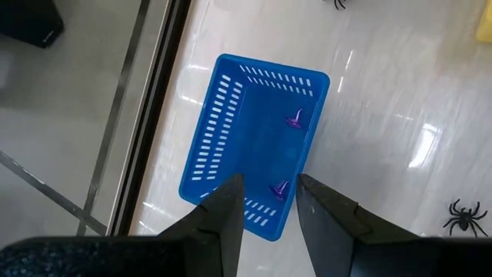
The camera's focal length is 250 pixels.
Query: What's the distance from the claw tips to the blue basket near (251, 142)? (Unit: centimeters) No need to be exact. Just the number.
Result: 18
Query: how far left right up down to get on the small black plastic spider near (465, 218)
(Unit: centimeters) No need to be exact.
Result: right by 18; down by 8
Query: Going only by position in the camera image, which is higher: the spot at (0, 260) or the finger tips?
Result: the finger tips
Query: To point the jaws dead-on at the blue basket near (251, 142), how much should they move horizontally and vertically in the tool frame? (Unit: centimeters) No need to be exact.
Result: left by 1; down by 5
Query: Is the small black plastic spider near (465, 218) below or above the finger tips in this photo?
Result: below
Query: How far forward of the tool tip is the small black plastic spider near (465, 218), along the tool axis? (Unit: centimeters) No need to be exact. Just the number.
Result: 8
